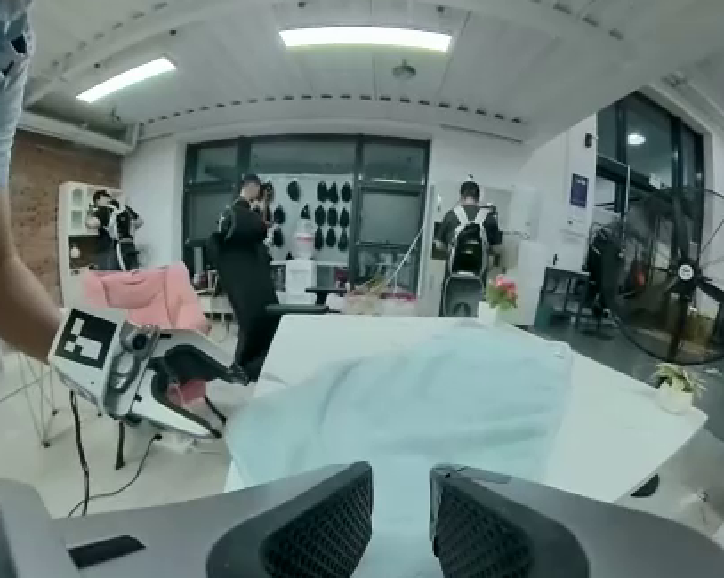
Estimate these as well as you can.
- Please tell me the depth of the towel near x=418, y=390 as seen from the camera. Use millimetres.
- Approximately 331 mm
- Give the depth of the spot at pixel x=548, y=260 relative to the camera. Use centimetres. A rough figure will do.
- Approximately 310 cm
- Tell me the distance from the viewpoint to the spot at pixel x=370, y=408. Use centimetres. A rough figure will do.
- Approximately 29 cm
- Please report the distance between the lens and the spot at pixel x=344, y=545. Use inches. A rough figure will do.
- Approximately 3 in
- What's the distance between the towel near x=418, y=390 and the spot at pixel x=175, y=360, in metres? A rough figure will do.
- Approximately 0.30 m
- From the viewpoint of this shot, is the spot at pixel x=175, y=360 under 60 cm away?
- Yes
